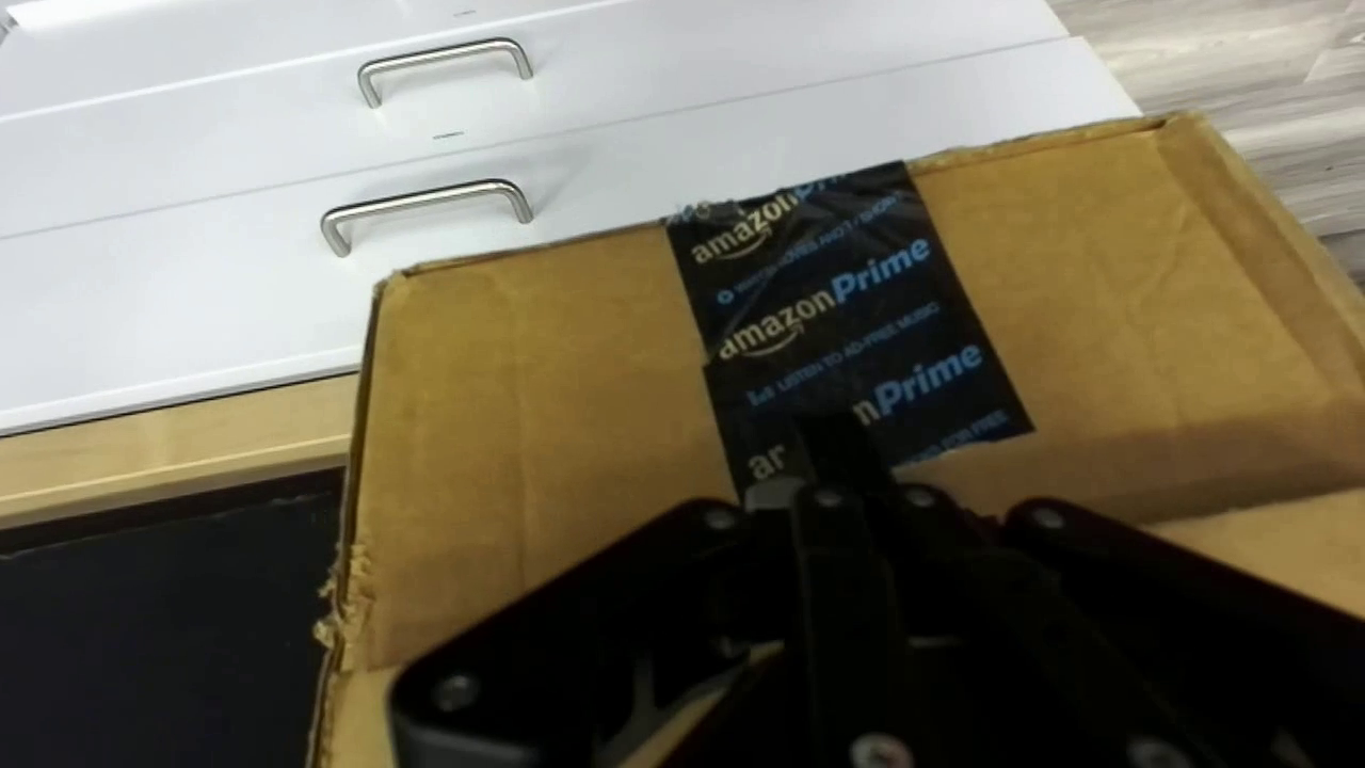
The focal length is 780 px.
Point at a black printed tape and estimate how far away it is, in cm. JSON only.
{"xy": [832, 309], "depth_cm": 18.3}
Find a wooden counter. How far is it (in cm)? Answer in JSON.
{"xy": [160, 447], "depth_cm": 37.6}
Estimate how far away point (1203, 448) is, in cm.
15.6
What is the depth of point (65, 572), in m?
0.353
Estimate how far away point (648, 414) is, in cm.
17.5
